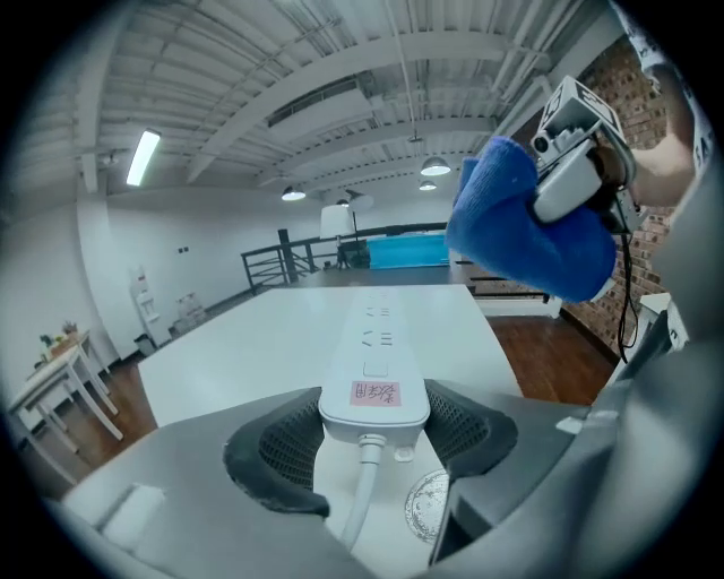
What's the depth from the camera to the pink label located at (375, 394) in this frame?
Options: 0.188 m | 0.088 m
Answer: 0.088 m
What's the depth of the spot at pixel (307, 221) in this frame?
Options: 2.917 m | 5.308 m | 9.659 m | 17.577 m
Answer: 5.308 m
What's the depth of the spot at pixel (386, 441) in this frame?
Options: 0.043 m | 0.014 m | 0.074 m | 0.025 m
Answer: 0.074 m
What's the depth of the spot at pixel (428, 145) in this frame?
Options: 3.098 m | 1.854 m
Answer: 3.098 m
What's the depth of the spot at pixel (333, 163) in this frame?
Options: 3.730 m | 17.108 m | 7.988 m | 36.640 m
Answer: 3.730 m
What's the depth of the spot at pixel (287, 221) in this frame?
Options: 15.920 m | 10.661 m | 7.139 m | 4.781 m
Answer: 4.781 m
